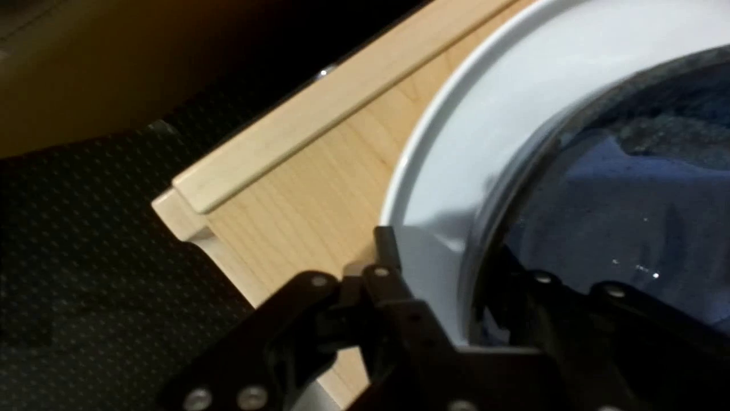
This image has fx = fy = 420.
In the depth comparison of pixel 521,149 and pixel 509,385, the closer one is pixel 509,385.
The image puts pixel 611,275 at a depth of 7.8 in.
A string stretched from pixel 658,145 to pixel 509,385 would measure 6.0 in.
